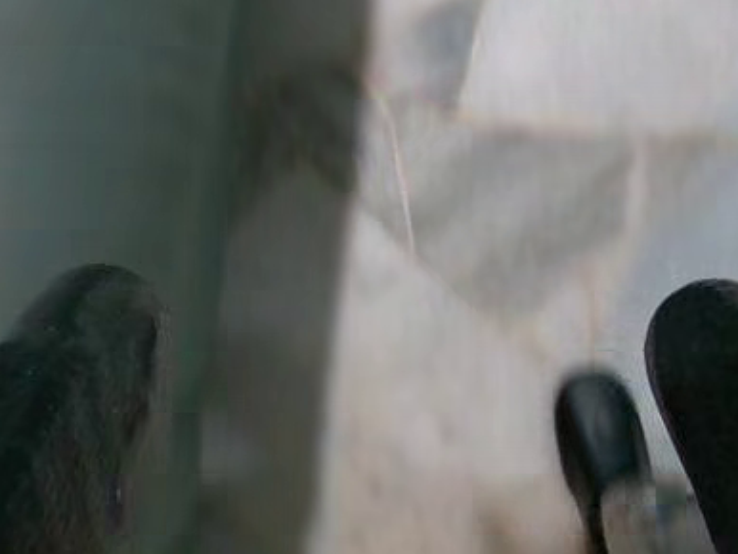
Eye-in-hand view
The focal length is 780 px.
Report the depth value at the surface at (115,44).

0.325 m

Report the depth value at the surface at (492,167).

0.686 m

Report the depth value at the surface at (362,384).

0.700 m

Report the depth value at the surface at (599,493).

0.641 m

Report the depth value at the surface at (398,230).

0.697 m

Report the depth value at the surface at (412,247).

0.695 m

